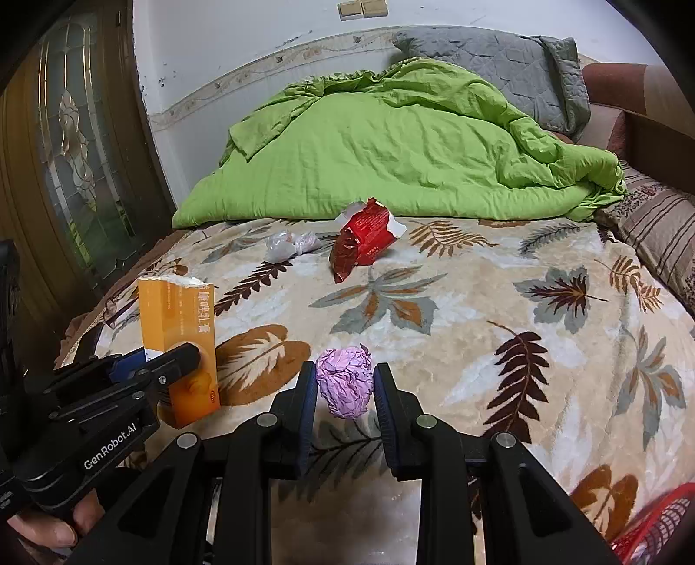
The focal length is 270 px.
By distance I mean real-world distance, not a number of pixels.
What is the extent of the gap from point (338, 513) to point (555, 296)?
0.338 meters

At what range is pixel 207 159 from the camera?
98.1 cm

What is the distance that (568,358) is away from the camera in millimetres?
187

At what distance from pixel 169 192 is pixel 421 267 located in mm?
1231

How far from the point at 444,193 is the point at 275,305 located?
1.318 feet

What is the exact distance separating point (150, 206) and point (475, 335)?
4.297 ft

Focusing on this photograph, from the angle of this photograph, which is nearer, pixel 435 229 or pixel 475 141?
pixel 435 229

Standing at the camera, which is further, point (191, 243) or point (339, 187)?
point (191, 243)

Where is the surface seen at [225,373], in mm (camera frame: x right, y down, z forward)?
(-124, 77, 257)

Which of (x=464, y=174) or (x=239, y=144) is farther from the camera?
(x=239, y=144)

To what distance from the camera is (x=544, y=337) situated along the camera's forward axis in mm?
218

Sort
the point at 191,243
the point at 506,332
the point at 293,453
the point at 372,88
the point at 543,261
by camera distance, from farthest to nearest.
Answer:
the point at 372,88 → the point at 191,243 → the point at 543,261 → the point at 506,332 → the point at 293,453

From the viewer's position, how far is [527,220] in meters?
0.444

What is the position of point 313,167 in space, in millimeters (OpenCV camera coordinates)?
(-69, -315, 572)

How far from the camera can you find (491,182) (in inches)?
20.00

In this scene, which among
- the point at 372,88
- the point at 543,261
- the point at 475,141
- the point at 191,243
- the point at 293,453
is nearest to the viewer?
the point at 293,453

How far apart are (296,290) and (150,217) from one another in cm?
105.9

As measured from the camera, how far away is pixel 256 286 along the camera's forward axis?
15.56 inches

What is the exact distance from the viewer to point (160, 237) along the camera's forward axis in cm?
101.4

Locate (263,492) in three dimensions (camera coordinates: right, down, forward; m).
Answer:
(-0.020, 0.047, 0.051)

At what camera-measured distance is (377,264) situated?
0.379 metres

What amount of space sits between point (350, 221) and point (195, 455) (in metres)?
0.373

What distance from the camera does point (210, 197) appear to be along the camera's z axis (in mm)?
644
